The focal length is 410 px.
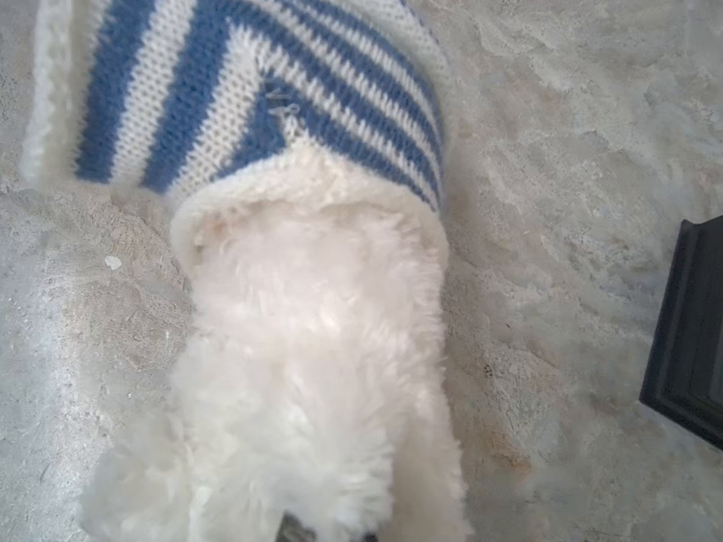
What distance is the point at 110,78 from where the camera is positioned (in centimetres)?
9.1

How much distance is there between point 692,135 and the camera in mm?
329

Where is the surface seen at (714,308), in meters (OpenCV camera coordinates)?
(0.187, 0.019, 0.243)

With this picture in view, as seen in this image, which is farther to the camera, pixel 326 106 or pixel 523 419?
pixel 523 419

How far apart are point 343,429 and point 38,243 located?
8.61 inches

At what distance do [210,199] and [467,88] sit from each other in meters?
0.256

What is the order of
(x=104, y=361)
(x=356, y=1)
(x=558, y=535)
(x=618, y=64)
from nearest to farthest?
(x=356, y=1), (x=104, y=361), (x=558, y=535), (x=618, y=64)

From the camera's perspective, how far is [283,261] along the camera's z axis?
0.098m

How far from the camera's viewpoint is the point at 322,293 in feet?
0.317

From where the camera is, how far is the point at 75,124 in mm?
92

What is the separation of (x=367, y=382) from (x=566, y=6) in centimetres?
37.5

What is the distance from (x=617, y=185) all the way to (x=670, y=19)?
6.74 inches

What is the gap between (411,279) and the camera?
4.27 inches

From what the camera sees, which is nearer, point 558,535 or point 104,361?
point 104,361

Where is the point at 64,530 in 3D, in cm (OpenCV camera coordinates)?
(-13.7, 11.2, 17.3)

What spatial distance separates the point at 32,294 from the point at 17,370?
0.037 m

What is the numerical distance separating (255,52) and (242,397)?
0.074 meters

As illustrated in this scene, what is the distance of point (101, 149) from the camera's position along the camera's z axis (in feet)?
0.315

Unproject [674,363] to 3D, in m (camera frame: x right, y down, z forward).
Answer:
(0.170, 0.047, 0.246)

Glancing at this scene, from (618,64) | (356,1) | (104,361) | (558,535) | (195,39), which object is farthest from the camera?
(618,64)

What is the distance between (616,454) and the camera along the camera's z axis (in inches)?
9.53

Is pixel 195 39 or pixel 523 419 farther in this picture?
pixel 523 419

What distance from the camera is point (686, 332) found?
250mm
